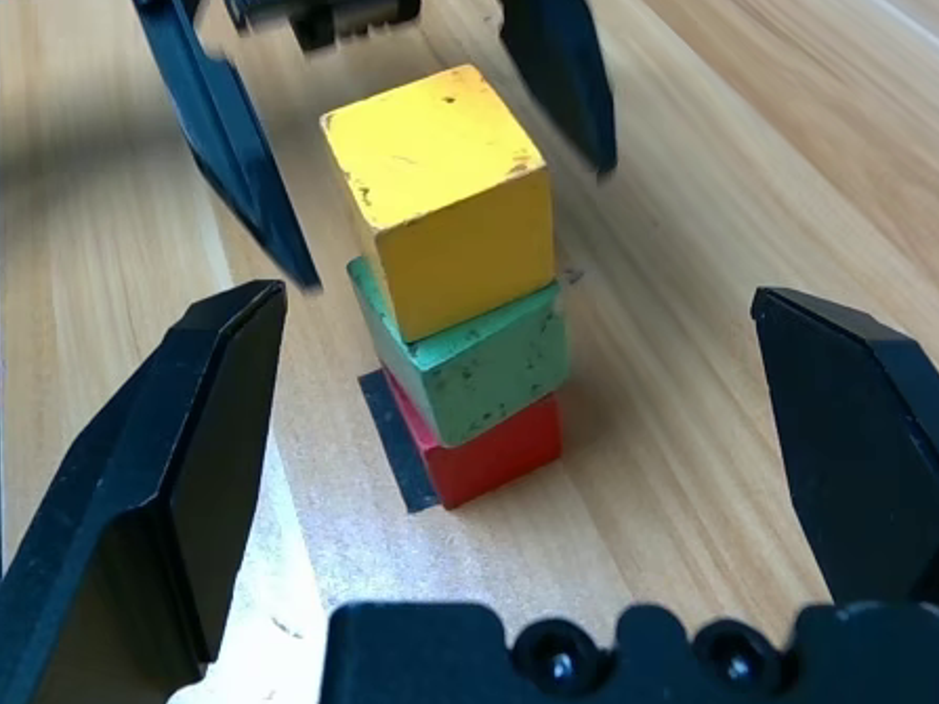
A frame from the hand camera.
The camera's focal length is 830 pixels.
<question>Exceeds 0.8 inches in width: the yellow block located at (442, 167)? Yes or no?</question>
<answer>Yes</answer>
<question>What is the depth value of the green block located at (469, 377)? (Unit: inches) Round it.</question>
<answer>8</answer>
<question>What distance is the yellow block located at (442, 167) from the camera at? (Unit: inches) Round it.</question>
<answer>7</answer>
